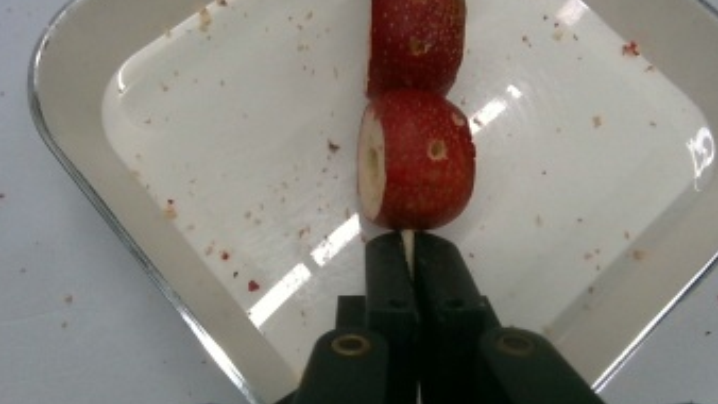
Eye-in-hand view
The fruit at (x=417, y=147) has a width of 2.4 centimeters.
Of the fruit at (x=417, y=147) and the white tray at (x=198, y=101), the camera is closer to the fruit.
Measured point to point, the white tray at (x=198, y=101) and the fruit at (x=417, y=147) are 7.1 centimeters apart.
